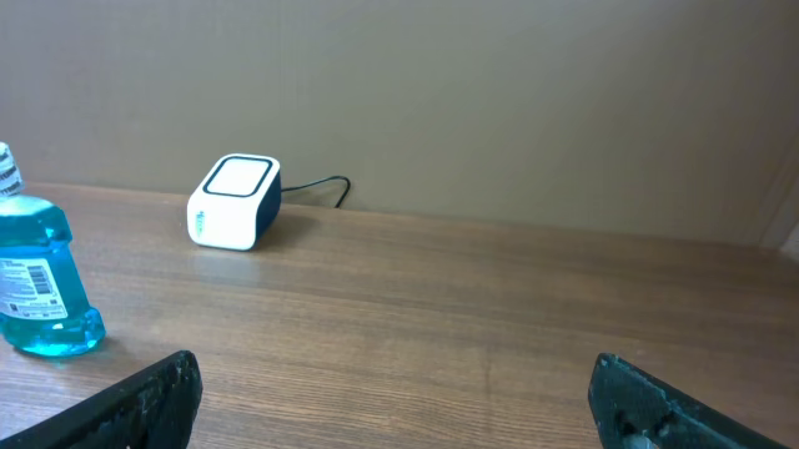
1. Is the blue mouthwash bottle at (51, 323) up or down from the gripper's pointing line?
Down
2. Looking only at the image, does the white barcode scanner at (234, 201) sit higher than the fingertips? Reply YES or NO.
YES
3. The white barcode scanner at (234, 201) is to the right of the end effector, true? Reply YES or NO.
NO
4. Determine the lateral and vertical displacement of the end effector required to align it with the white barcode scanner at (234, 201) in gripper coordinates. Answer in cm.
Left 20 cm; down 11 cm
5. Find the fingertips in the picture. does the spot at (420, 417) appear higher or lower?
Lower
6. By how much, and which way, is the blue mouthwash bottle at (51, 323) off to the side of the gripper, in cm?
Left 28 cm
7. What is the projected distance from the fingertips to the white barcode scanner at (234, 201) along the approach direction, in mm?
387 mm
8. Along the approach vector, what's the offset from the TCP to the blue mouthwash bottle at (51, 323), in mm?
184 mm
